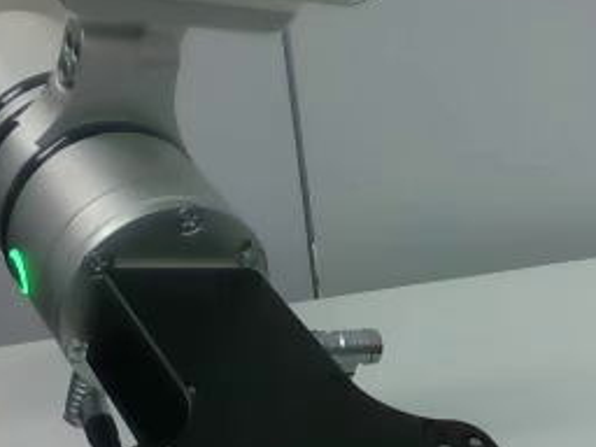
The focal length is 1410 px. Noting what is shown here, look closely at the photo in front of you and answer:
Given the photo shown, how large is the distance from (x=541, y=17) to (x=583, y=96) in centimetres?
5.2

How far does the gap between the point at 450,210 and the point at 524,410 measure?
23.1 cm

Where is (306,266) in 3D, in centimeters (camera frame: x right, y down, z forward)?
(0.5, 2.6, 83.8)

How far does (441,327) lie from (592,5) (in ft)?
0.675

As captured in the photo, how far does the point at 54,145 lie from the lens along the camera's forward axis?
39.2 cm

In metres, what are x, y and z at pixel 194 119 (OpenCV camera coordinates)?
(-0.058, -0.058, 0.804)

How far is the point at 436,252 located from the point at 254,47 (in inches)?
6.33

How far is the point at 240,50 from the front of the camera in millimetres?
789

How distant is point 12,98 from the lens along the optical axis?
0.408 meters

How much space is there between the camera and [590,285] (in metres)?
0.735

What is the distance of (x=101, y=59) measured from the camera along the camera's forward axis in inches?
15.10

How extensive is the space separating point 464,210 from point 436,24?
111 millimetres

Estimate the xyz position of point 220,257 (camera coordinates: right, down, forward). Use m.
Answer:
(-0.021, 0.009, 0.376)

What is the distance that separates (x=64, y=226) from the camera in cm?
37.1

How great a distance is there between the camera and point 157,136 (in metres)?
0.403

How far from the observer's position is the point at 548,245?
0.828 m

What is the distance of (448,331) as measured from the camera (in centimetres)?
70.2

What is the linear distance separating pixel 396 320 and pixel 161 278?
377 millimetres
